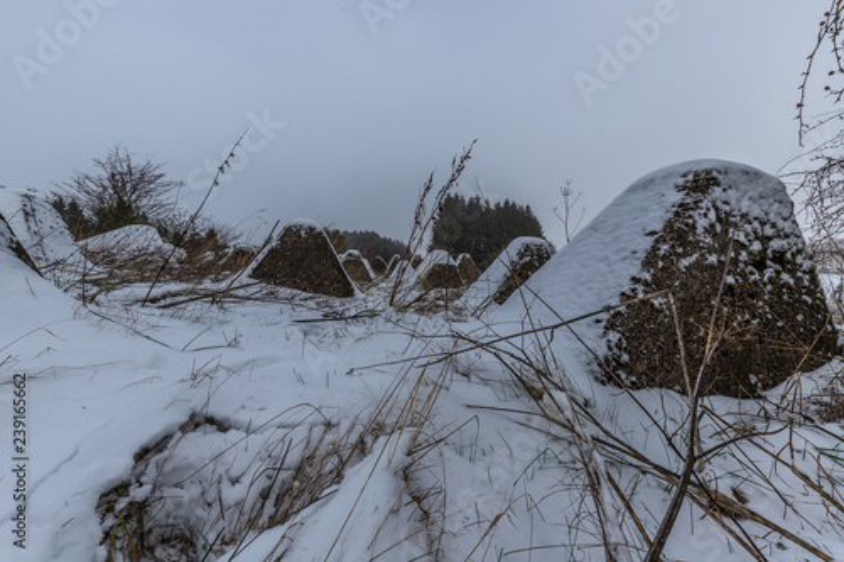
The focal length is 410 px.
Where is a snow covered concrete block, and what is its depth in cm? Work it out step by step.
Position in the image: (704, 279)
Edges: (532, 279), (819, 289)
Span in pixels = √((819 − 532)² + (289 − 279)²) = 287 px
Actual span ≈ 125.0 cm
Distance from the camera = focal length × actual span ÷ span in pixels = 410 × 125.0 ÷ 287 = 178.6 cm
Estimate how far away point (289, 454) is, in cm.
97.5
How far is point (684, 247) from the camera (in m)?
1.76
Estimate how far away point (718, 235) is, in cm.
177.8
